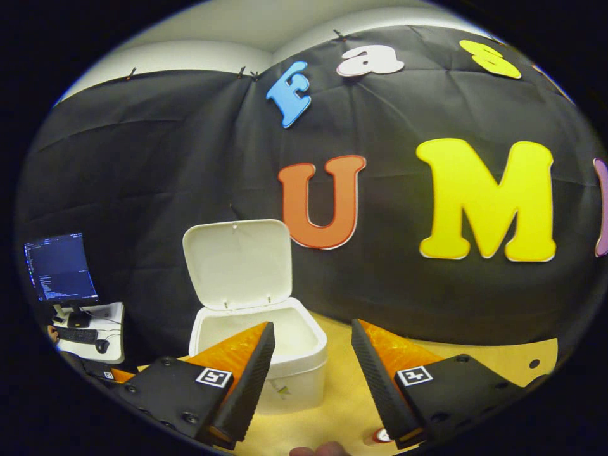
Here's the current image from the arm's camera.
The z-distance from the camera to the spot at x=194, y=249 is 32.5 cm.
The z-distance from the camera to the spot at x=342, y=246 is 57.0 cm.
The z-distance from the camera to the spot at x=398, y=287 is 47.5 cm.
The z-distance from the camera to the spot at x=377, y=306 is 51.9 cm.
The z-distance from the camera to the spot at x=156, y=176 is 79.1 cm.
